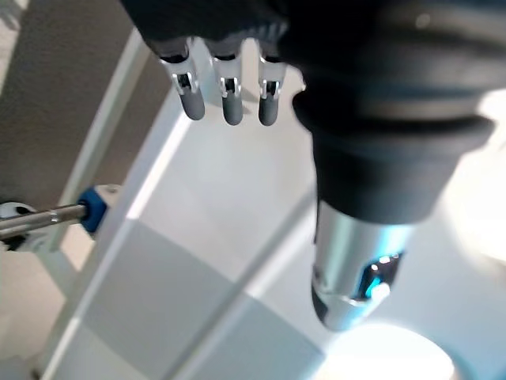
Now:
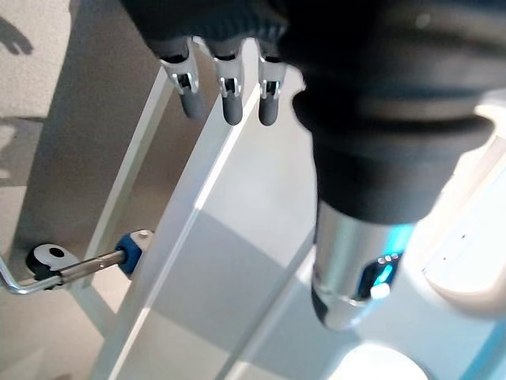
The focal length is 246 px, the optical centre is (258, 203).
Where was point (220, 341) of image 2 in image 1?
[190, 313]
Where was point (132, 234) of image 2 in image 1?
[97, 188]
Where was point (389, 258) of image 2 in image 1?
on the gripper
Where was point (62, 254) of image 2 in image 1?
[26, 211]
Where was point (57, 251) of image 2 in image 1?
[22, 209]
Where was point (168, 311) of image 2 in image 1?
[129, 274]
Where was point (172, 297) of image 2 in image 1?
[135, 257]
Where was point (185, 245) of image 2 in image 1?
[153, 193]
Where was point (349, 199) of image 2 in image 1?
on the gripper
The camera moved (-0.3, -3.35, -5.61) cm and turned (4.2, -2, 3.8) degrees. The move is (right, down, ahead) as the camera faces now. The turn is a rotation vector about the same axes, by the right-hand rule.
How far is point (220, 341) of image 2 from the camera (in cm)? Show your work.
In image 1: (190, 313)
Lens distortion: small
Without the rotation = (190, 313) rotated by (-4.2, 2, -3.8) degrees = (205, 339)
Shift in x = 205 - 220 = -15 px
Pixels from centre = 205 - 258 = -53 px
Depth = (focal length * move right - pixels from centre * move ahead) / shift = (246 * (-0.3) - (-53) * (-5.61)) / (-15) = (-73.8 - 297.33) / (-15) = -371.13 / (-15) = 24.7 cm
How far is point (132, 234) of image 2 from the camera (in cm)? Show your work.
In image 1: (97, 188)
Lens distortion: small
Without the rotation = (97, 188) rotated by (-4.2, 2, -3.8) degrees = (109, 216)
Shift in x = 109 - 132 = -23 px
Pixels from centre = 109 - 258 = -149 px
Depth = (focal length * move right - pixels from centre * move ahead) / shift = (246 * (-0.3) - (-149) * (-5.61)) / (-23) = (-73.8 - 835.89) / (-23) = -909.69 / (-23) = 39.6 cm
